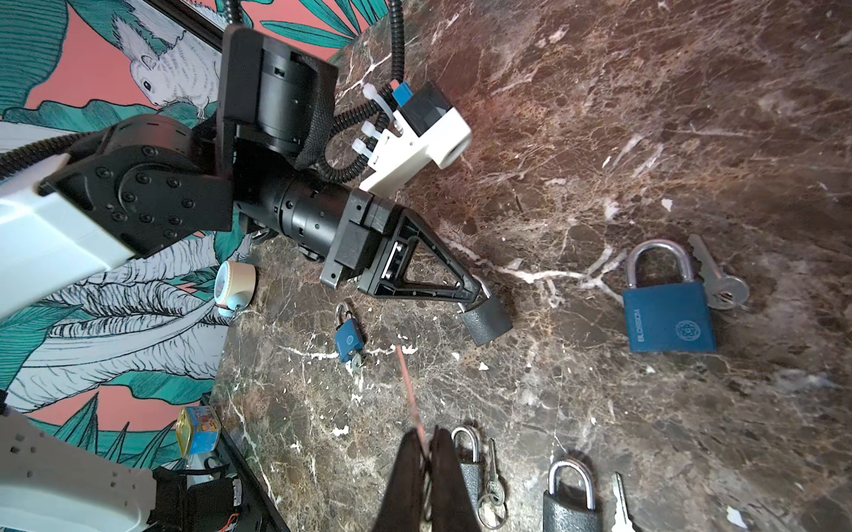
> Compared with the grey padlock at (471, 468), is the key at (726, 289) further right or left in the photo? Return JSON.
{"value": "right"}
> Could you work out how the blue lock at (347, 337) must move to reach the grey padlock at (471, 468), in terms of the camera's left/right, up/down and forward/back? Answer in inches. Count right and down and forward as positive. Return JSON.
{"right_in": 4.9, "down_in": 2.7, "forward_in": -5.0}
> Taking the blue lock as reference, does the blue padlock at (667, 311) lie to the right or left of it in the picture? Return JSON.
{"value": "right"}
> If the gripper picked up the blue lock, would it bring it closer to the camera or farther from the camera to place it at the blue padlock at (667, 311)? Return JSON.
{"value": "closer"}
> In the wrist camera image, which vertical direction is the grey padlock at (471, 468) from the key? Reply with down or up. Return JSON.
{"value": "down"}
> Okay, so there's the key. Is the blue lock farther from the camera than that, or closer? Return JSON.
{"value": "farther"}
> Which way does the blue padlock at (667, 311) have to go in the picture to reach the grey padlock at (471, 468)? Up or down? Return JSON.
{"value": "down"}
